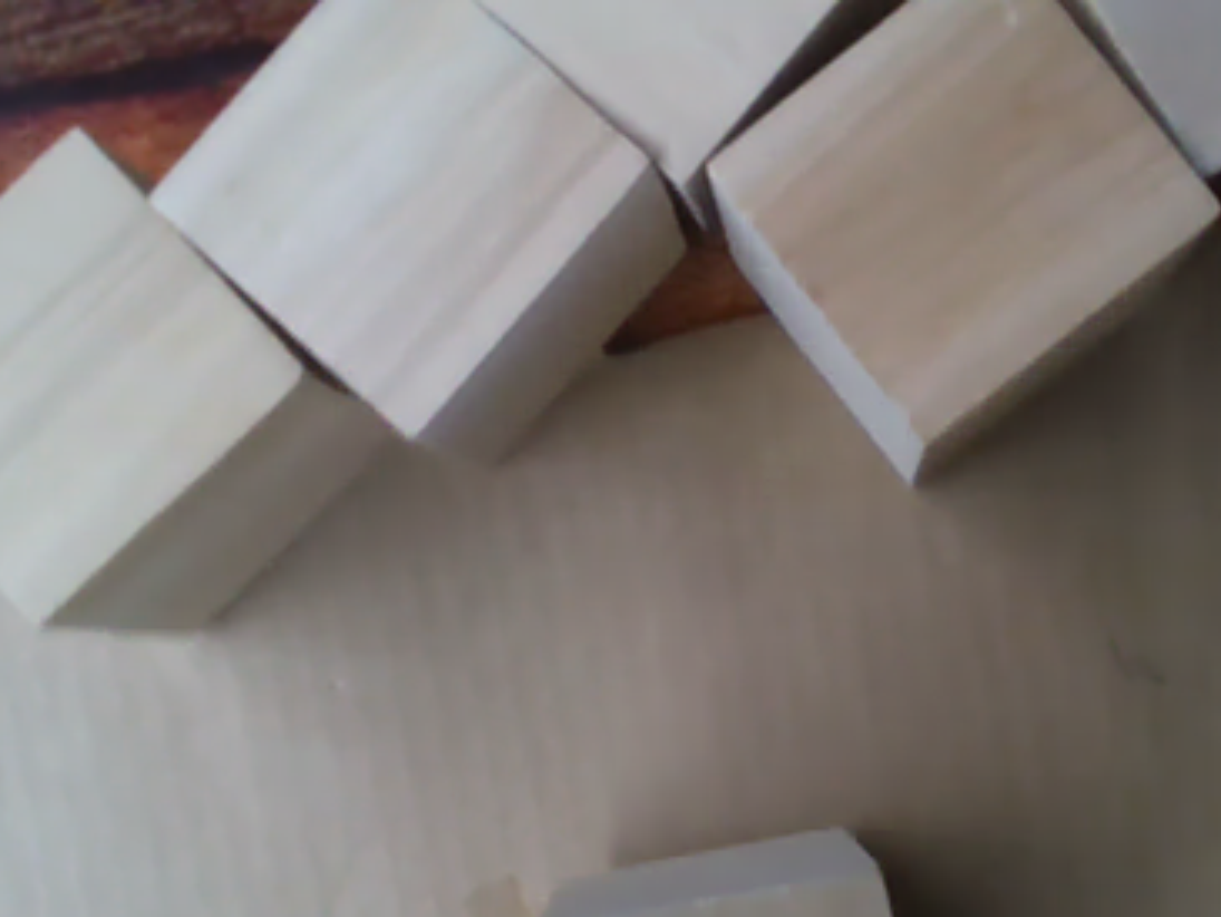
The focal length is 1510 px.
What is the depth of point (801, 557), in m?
0.306
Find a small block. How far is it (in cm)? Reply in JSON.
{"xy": [409, 195], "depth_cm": 24.7}
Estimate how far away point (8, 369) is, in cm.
24.9
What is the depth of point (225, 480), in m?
0.256
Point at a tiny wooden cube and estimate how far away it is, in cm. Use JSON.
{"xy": [122, 446], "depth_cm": 24.8}
